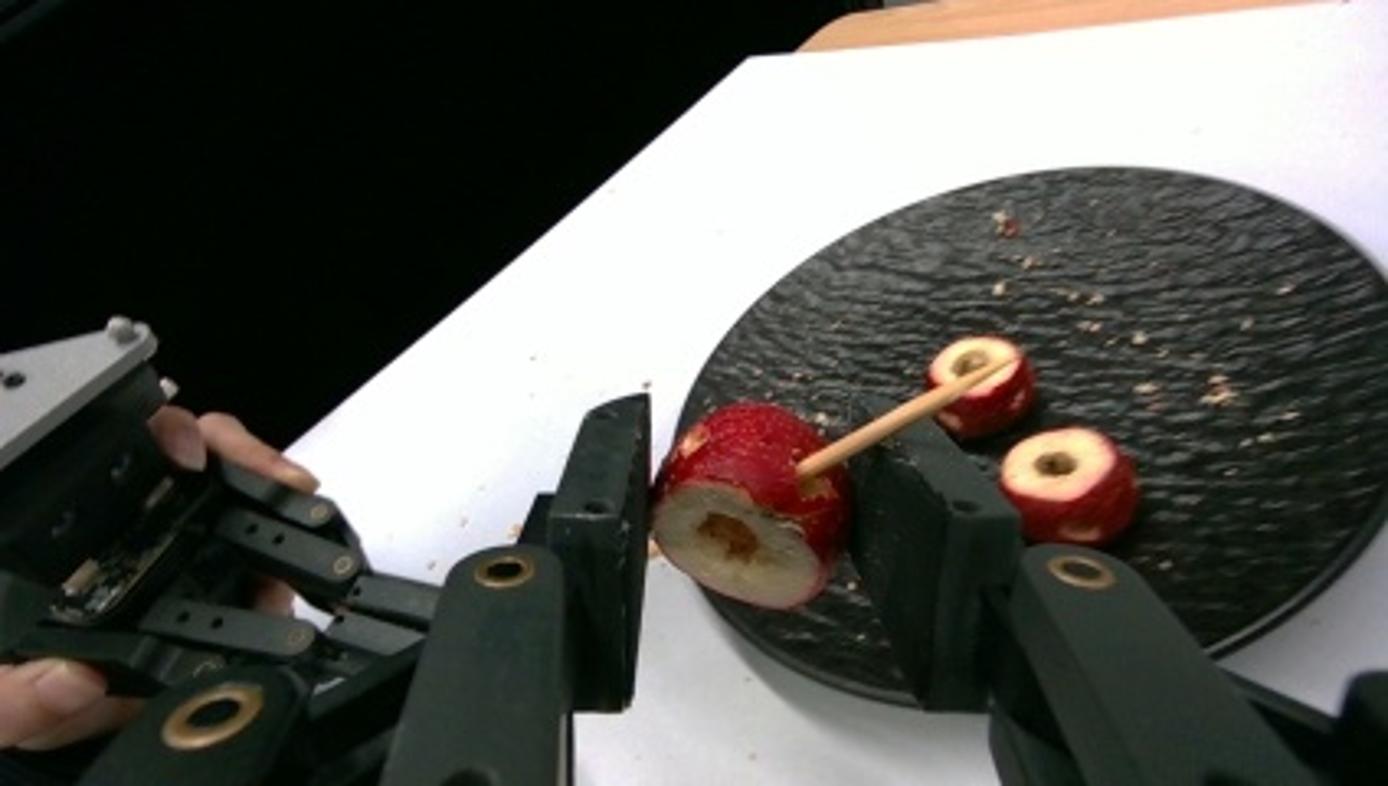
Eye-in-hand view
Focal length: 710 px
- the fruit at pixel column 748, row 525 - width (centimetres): 2.6
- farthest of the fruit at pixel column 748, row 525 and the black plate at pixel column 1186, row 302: black plate
